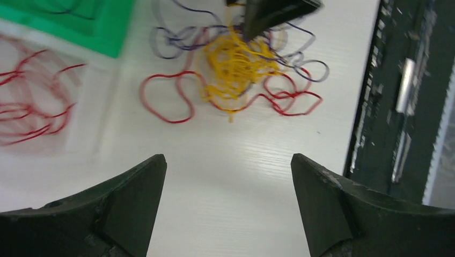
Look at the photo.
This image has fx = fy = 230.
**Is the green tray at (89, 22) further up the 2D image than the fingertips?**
yep

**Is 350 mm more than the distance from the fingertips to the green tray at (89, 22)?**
yep

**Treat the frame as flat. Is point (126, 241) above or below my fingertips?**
below

